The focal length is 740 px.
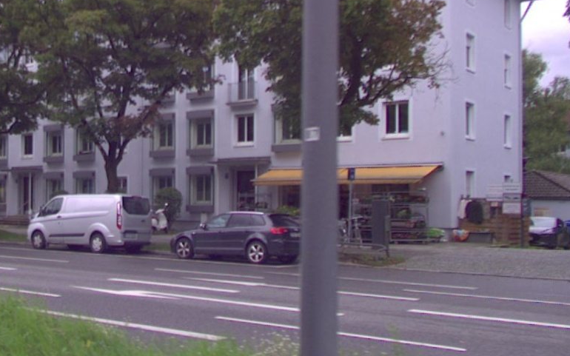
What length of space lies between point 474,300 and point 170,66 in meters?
16.3

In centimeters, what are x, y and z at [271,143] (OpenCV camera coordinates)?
(-71, -152, 3455)

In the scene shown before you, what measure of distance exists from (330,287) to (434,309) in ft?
11.1

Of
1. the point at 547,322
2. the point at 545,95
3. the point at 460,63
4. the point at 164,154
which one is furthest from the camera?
the point at 545,95

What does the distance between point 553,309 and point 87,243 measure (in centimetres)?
1548

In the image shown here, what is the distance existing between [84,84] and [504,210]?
16.4 m

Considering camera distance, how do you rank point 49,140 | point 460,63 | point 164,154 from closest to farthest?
point 460,63 < point 164,154 < point 49,140

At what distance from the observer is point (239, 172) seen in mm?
35375

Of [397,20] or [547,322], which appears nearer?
[547,322]

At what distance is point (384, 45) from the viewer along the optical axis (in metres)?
19.7

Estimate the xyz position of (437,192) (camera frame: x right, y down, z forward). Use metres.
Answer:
(5.70, 0.55, 30.90)

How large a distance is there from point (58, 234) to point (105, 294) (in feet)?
44.7

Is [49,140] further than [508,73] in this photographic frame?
Yes

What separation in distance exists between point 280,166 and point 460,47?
8.67 meters

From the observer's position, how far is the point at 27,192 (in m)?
43.9

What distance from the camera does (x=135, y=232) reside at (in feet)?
78.1

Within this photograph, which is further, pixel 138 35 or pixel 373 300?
pixel 138 35

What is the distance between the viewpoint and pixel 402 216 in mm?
29180

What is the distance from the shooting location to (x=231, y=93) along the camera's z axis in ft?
117

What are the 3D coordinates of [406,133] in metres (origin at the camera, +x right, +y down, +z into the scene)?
(4.69, -1.75, 31.81)

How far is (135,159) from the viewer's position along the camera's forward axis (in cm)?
3850

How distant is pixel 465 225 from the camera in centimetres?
3103

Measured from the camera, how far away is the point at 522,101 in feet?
129
